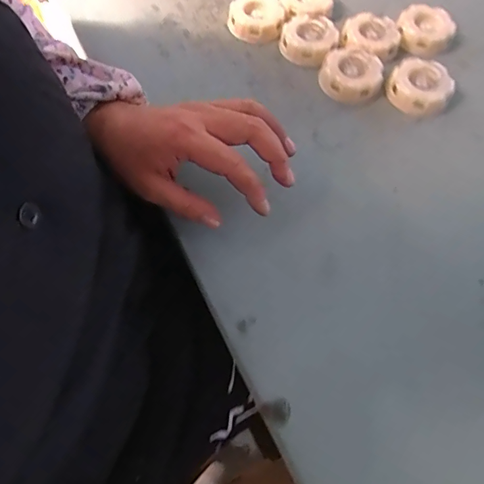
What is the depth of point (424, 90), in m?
0.411
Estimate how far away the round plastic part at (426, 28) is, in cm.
47.2
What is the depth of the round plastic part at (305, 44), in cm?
45.0
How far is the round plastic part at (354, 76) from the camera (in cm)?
42.9
